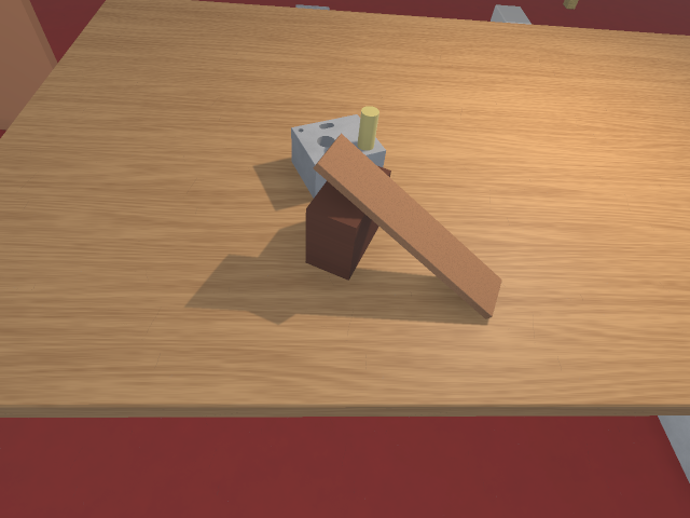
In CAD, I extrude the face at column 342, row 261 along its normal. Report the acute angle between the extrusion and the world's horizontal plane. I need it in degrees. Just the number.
0
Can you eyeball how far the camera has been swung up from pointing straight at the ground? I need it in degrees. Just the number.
39
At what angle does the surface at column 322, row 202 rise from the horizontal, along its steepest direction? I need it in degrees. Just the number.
0
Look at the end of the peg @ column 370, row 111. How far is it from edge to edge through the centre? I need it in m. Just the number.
0.022
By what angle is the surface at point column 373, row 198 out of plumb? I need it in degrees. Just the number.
60
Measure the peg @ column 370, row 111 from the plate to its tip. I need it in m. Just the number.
0.049
